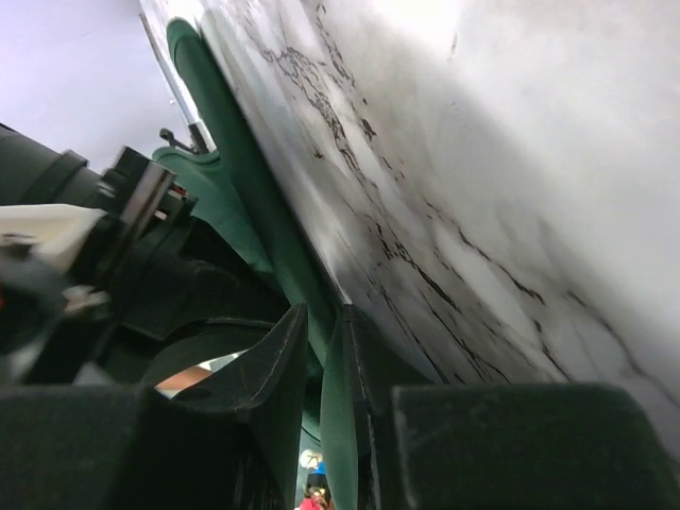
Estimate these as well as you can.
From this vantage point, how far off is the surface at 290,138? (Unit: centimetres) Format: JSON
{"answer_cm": 13.2}
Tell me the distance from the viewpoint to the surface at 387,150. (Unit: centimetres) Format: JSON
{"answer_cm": 7.5}
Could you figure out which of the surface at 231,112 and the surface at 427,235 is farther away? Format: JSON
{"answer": "surface at 231,112"}
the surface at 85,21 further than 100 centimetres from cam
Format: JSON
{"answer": false}
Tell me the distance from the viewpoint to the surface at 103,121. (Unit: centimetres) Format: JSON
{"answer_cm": 67.8}
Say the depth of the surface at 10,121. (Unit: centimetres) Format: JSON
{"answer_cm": 60.5}
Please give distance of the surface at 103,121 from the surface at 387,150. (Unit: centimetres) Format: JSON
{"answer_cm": 75.2}
